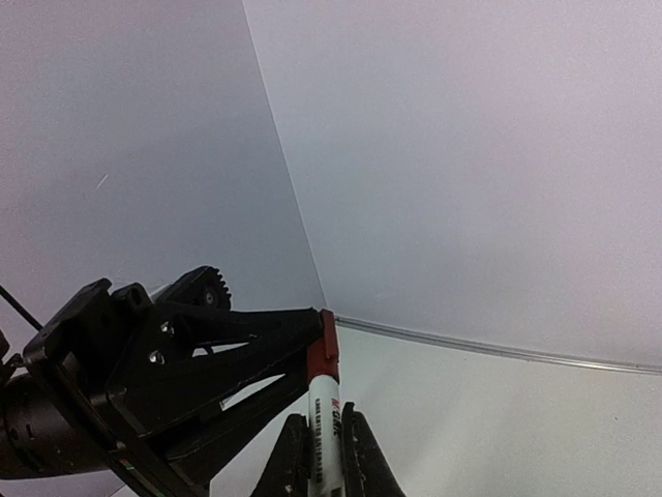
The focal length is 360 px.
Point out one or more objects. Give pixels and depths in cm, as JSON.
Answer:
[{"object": "white marker barrel", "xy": [324, 409], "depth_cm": 9.4}]

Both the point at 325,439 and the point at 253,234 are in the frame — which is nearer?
the point at 325,439

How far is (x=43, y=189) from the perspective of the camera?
15.71 inches

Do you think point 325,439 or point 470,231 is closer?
point 325,439

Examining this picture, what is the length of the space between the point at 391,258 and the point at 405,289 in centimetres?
6.9

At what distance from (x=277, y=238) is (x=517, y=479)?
24.47 inches

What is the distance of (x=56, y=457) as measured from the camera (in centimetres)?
10.0

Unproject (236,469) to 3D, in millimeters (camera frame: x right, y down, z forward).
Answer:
(-133, 336, 468)

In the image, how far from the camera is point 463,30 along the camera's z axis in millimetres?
414

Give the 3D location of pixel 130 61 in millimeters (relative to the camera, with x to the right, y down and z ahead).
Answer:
(-316, -312, 474)

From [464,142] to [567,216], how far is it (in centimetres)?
19.1

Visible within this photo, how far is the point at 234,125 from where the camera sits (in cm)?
64.7

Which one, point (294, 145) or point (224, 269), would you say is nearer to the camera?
point (224, 269)

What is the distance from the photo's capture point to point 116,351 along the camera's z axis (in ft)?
0.417

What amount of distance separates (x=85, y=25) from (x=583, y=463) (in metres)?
0.951

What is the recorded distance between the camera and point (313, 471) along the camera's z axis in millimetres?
73

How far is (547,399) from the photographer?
43.1 cm

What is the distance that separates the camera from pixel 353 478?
0.208 feet
